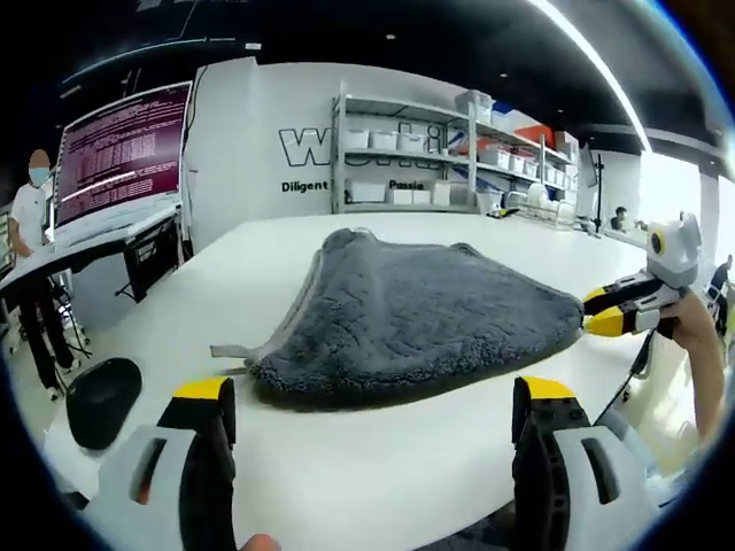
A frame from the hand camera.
Determine whether the spot at pixel <353, 406> is positioned at a distance of less than 0.32 feet from the camera.
No
What distance separates the spot at pixel <505, 433> from the camera? Answer in a sentence.
It's about 0.4 feet away.
How far off is the spot at pixel <190, 234> from whoever took this picture? Answer in a sentence.
The camera is 6.4 feet from the spot at pixel <190, 234>.
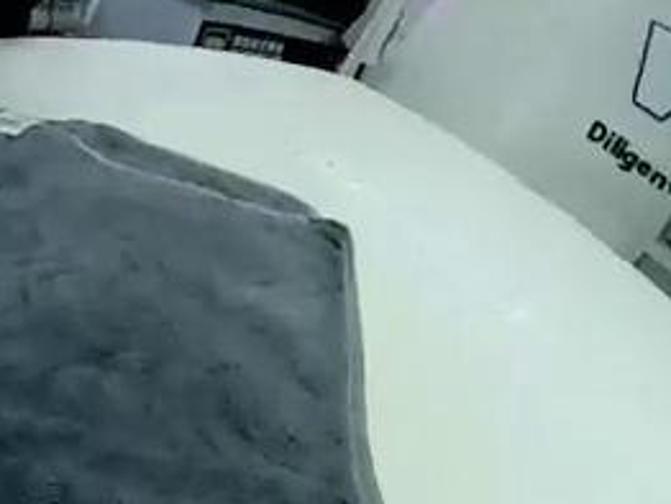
Determine whether the spot at pixel <659, 167> is positioned at a distance of less than 4 feet from the camera.
No
What distance separates the spot at pixel <544, 402> from the camera? Answer in a sentence.
It's about 1.1 feet away.
How far off is the spot at pixel <408, 390> from whoever took this picture? Answer in a sentence.
The camera is 0.9 feet from the spot at pixel <408, 390>.
